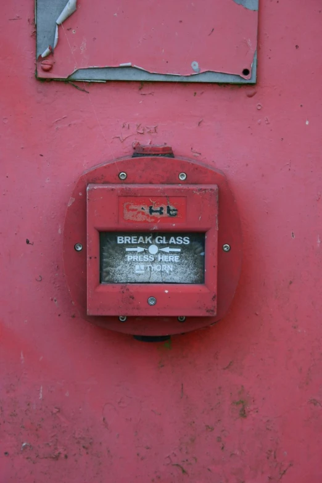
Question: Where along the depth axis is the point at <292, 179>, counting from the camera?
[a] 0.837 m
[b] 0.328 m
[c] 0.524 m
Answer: c

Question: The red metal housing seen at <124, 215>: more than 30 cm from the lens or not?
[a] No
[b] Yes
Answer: b

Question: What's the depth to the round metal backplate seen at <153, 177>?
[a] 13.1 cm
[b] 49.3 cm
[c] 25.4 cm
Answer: b

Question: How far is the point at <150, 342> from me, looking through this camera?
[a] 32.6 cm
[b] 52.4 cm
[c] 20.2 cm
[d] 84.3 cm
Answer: b

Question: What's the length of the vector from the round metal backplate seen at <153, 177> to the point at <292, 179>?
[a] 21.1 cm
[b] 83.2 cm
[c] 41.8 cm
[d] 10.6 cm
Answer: d

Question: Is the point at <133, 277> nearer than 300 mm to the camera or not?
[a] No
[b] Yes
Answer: a

